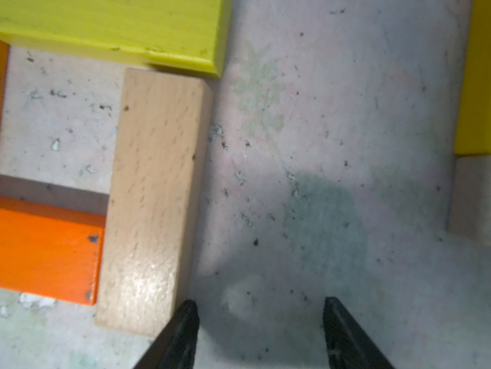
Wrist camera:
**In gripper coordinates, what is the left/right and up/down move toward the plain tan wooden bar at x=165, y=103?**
Left 3.3 centimeters, up 7.2 centimeters

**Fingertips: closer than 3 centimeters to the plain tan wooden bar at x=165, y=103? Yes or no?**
No

